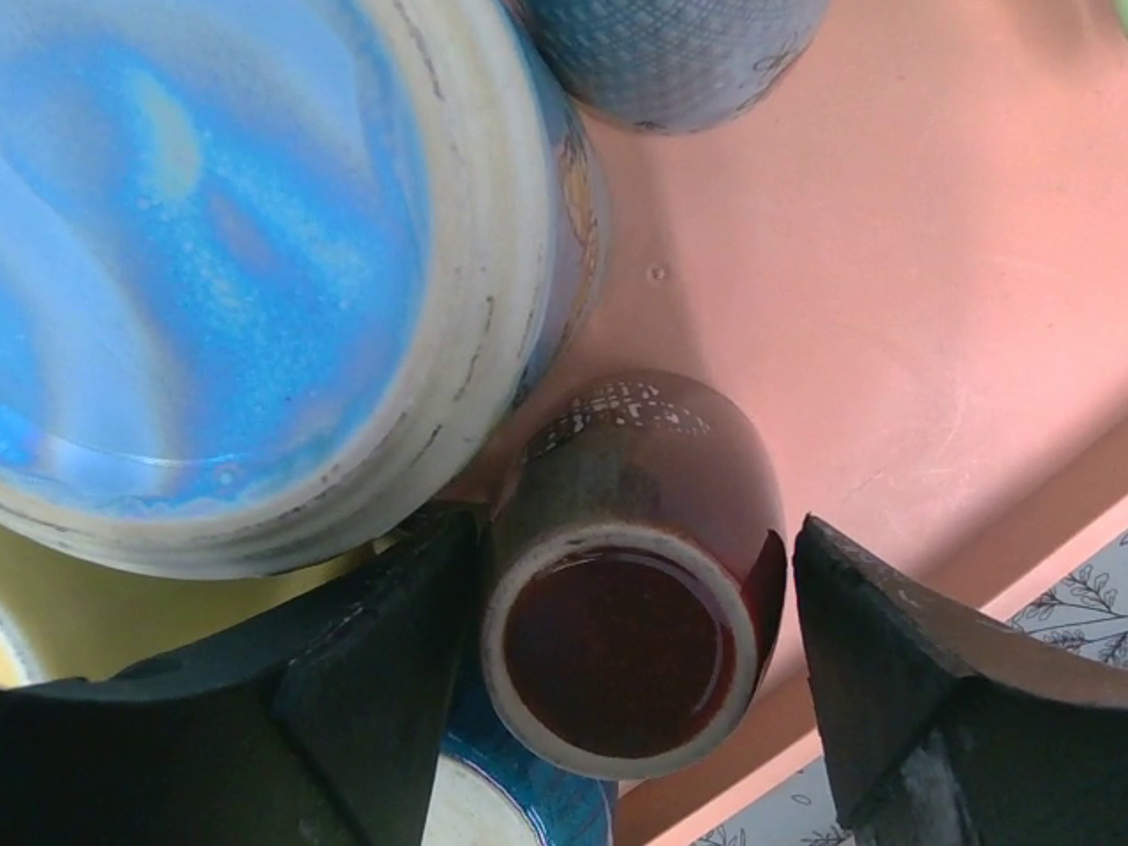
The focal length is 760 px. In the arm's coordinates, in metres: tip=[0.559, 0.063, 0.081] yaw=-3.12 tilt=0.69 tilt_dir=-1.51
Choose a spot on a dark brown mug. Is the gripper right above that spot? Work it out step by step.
Dark brown mug: pixel (635, 603)
Spot straight below the gripper: (630, 526)
Gap right in the picture ≈ 0.003 m
Gap up in the picture ≈ 0.001 m
Picture right, in the arm's axes = (cos(yaw), sin(yaw)) = (cos(-3.12), sin(-3.12)) = (-1.000, -0.022)
Picture up, in the arm's axes = (-sin(yaw), cos(yaw)) = (0.022, -1.000)
Move = gap right · picture right + gap up · picture up = 0.003 · (-1.000, -0.022) + 0.001 · (0.022, -1.000) = (-0.003, -0.001) m
Goal = tip + move = (0.559, 0.063) + (-0.003, -0.001) = (0.556, 0.062) m
Distance to move = √((-0.003)² + (-0.001)²) = 0.003 m
Lined up (within 0.02 m)? 0.003 < 0.02, so yes
